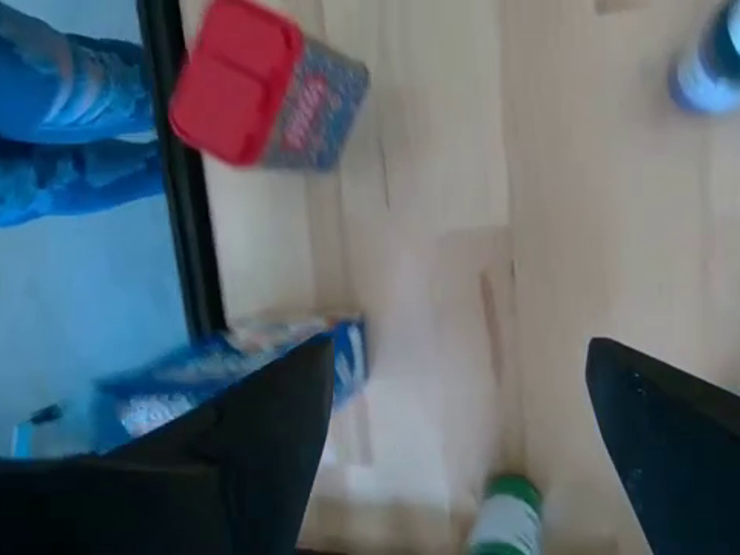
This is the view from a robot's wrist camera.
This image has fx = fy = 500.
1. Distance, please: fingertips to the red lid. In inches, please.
6.4 in
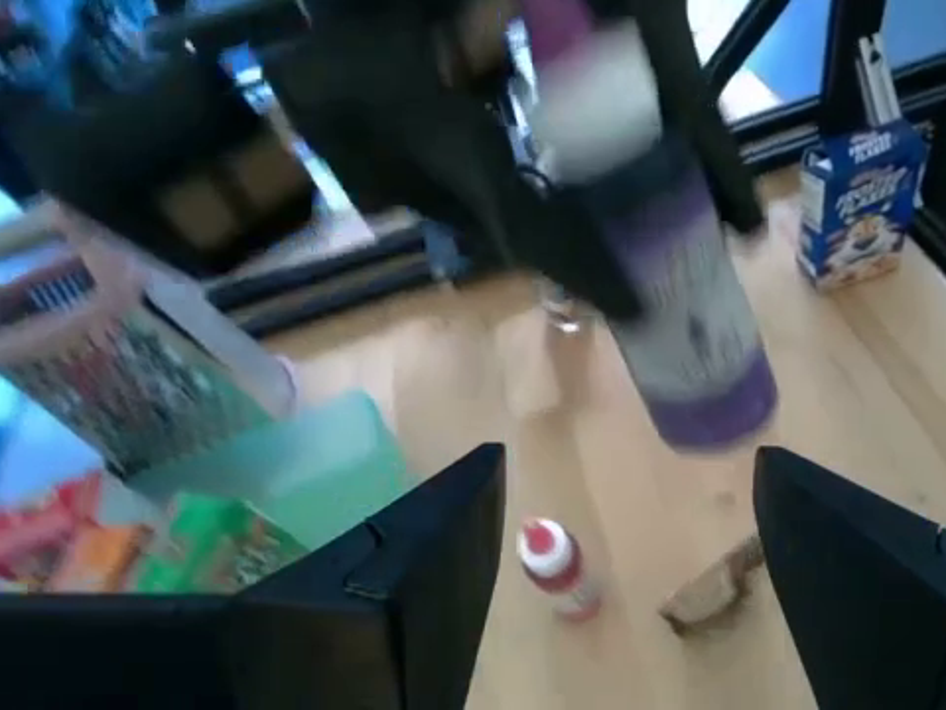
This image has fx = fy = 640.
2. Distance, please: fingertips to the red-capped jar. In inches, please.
9.8 in
